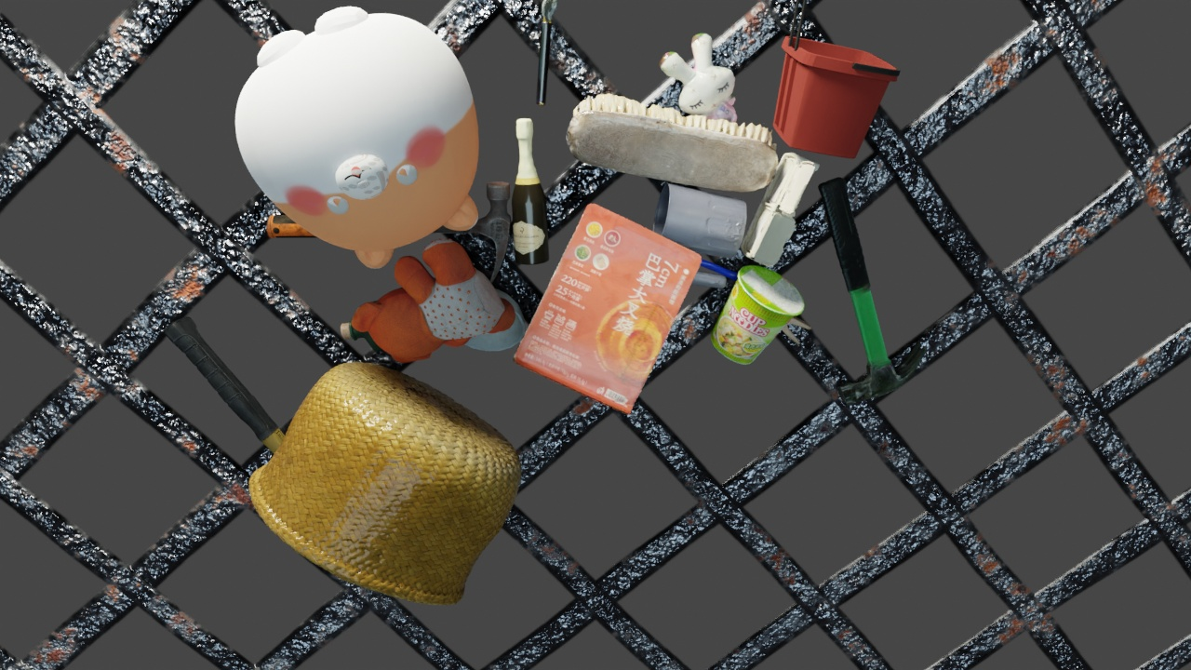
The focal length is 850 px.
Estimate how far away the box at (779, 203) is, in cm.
105.9
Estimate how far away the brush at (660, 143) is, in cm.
107.9
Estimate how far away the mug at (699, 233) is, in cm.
111.2
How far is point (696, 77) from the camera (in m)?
1.06
